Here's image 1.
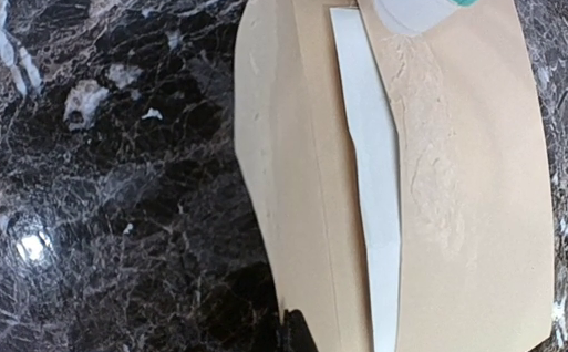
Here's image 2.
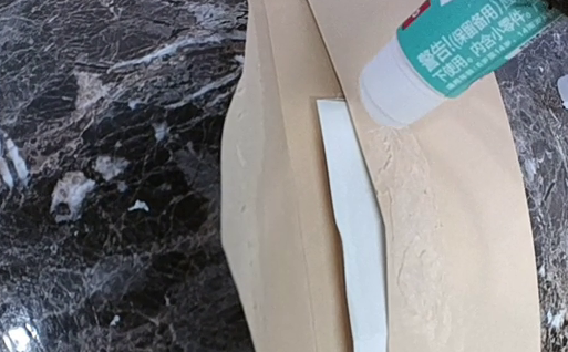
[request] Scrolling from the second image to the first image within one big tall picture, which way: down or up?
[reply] down
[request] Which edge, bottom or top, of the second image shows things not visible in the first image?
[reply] top
